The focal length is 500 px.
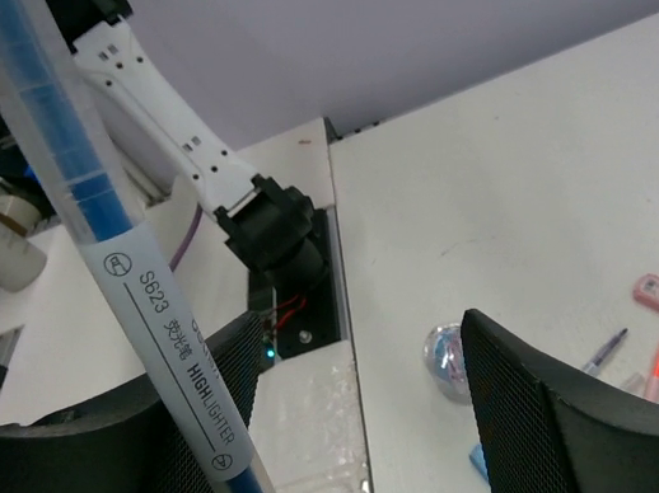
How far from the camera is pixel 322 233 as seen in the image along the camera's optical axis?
61.3 centimetres

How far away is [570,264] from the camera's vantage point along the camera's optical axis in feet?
1.520

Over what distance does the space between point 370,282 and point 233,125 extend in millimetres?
363

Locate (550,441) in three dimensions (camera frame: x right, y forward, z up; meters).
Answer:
(0.034, 0.075, -0.030)

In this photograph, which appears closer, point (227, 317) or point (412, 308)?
point (412, 308)

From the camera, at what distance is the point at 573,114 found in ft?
1.886

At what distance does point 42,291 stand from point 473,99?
27.74 inches

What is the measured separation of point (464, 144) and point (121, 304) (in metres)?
0.598

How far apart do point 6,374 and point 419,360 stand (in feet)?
1.915

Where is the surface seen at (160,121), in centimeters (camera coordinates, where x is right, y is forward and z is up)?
(-15.0, 45.9, 11.2)

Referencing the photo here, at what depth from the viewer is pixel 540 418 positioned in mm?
79

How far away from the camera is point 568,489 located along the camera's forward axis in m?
0.068

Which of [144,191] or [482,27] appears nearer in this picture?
[482,27]

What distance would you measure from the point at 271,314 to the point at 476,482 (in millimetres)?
280

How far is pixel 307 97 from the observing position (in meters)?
0.737

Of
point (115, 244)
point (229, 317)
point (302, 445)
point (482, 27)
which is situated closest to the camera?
point (115, 244)

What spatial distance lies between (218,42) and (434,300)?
1.455 ft

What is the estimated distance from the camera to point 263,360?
0.540 metres

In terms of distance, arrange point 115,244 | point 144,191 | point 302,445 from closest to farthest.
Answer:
1. point 115,244
2. point 302,445
3. point 144,191

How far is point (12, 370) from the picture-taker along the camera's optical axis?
2.343 feet

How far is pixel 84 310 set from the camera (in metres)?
0.728

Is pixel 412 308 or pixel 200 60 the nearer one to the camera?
pixel 412 308

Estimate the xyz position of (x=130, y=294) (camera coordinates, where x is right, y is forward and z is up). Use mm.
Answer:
(-28, 73, -7)
